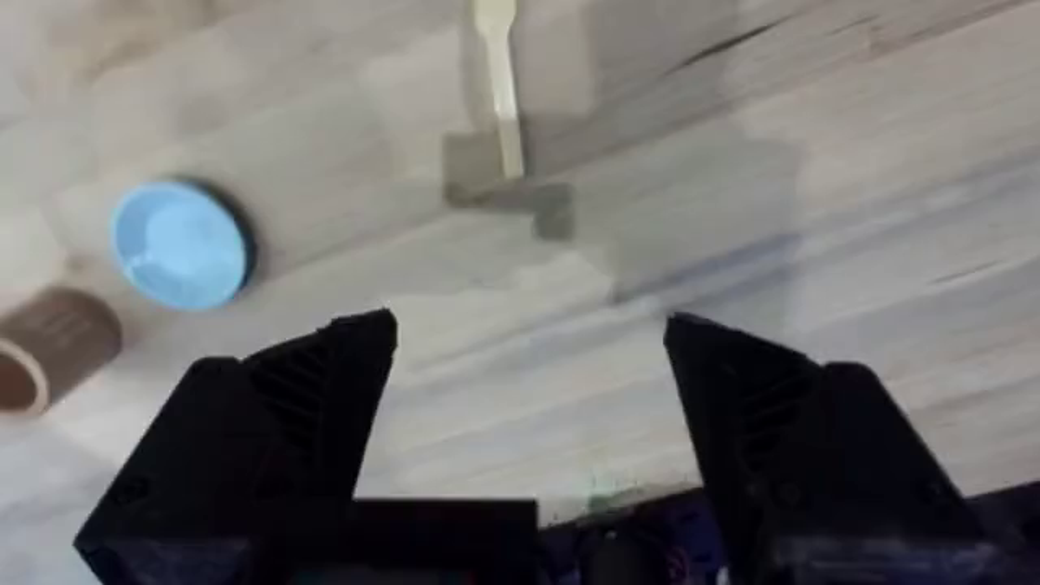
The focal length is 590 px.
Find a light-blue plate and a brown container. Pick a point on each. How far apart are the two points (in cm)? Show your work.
Light-blue plate: at (179, 234), depth ≈ 35.2 cm
Brown container: at (59, 332), depth ≈ 34.6 cm
Difference in the image plane ≈ 8.8 cm
Depth difference = 35.2 − 34.6 = 0.6 cm
Straight-line distance = √(difference in the image plane² + depth difference²) = √(8.8² + 0.6²) = 8.8 cm
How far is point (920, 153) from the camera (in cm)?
32.5
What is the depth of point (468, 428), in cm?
40.7
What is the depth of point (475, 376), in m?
0.389
